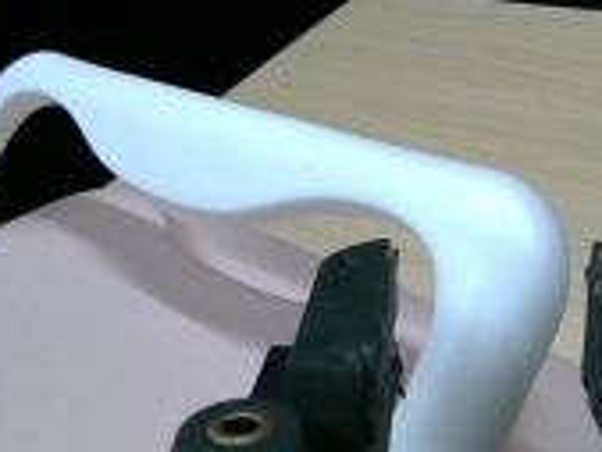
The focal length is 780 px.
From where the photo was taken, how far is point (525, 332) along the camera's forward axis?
0.369ft

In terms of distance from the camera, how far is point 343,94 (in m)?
0.603

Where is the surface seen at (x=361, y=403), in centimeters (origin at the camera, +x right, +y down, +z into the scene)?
(0.6, 1.7, 7.5)

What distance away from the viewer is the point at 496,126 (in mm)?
500

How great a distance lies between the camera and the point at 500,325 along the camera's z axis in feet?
0.369

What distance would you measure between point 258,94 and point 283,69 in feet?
0.121

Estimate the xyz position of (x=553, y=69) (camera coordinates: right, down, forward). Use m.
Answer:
(0.178, -0.111, 0.528)

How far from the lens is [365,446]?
7.6 cm

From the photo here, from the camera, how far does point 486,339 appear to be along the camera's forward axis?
4.43 inches

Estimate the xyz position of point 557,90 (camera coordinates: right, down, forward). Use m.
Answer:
(0.173, -0.092, 0.507)

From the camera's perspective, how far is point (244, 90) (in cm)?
66.4

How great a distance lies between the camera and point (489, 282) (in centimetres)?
11.5

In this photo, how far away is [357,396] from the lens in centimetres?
7.5
